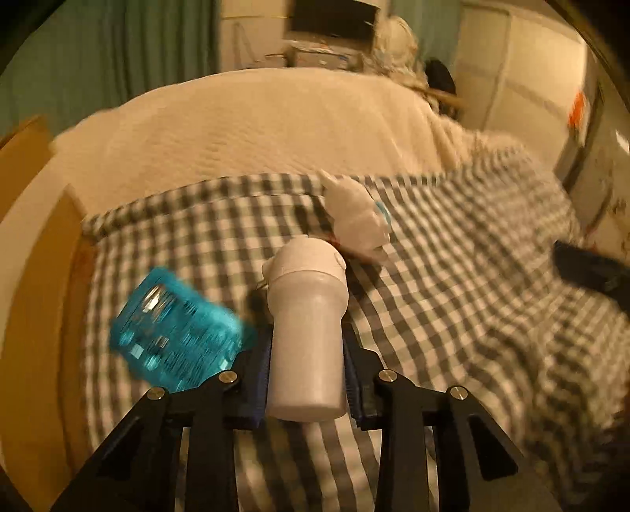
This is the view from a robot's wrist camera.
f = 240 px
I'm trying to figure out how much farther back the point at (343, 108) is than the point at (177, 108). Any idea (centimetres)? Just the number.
7
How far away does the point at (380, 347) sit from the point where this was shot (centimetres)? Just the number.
15
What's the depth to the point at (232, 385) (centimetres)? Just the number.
7
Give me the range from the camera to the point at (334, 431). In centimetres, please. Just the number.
11
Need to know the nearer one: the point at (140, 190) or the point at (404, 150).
point at (140, 190)
